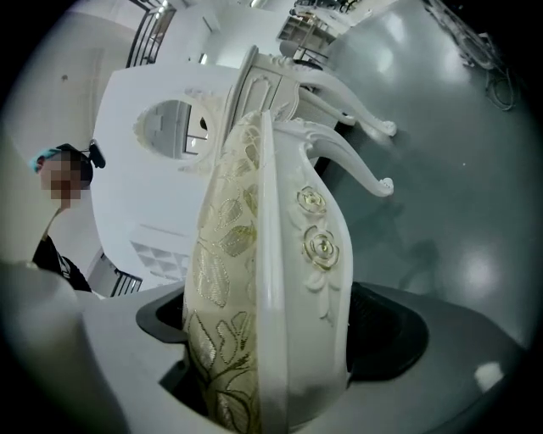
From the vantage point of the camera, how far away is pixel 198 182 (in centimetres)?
99.0

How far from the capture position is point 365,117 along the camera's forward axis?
1.958ft

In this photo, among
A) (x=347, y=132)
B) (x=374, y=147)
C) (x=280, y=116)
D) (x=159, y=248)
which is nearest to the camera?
(x=280, y=116)

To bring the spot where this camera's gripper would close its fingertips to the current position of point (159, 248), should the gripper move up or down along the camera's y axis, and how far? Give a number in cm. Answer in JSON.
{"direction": "down", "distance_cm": 25.5}

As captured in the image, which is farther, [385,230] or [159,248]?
[159,248]

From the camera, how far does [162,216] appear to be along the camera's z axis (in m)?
1.172

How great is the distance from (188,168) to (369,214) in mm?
1250

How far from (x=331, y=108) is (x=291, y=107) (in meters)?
0.496

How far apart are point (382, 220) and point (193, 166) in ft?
4.119

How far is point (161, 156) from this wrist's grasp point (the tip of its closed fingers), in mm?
1246

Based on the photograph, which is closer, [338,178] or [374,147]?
[374,147]

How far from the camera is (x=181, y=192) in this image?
102.7 cm

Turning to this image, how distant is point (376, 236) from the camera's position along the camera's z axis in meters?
0.502

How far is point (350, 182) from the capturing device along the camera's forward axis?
2.313 ft

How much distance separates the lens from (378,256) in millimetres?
469

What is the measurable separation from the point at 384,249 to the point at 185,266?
5.771 ft

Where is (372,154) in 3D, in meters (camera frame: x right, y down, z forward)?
(0.569, -0.382, 0.571)

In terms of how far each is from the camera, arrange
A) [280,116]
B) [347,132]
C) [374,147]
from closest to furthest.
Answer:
[280,116] < [374,147] < [347,132]

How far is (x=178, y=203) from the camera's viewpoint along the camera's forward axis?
1.102m

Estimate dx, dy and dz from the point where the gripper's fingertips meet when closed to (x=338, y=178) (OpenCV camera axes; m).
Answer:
(0.471, -0.361, 0.720)

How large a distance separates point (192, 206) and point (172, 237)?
1.827 ft

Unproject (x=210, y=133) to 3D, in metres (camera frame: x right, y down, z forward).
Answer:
(-0.423, -0.606, 0.729)

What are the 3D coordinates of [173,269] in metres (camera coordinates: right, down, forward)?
(-1.413, 0.676, 1.506)

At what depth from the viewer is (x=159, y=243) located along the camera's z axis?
1203 millimetres

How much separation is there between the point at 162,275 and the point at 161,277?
12.8cm

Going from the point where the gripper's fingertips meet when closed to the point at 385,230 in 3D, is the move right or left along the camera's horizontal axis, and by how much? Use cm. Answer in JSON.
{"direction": "right", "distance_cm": 50.5}
